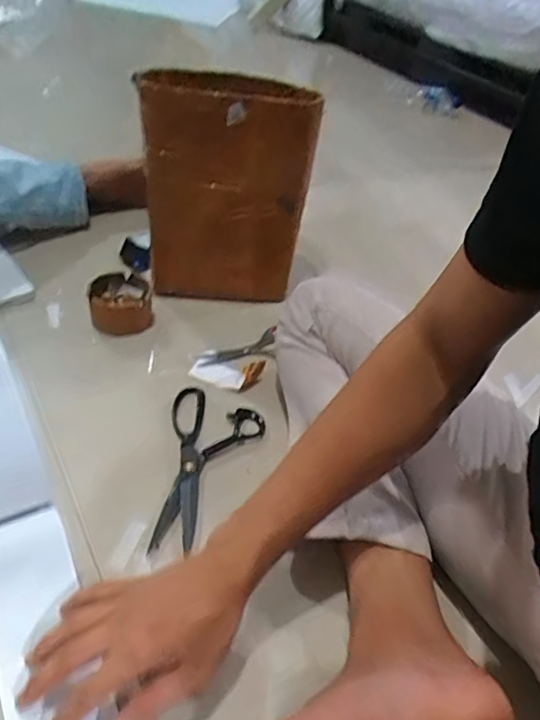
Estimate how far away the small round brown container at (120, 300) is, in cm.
75.1
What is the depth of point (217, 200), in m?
0.732
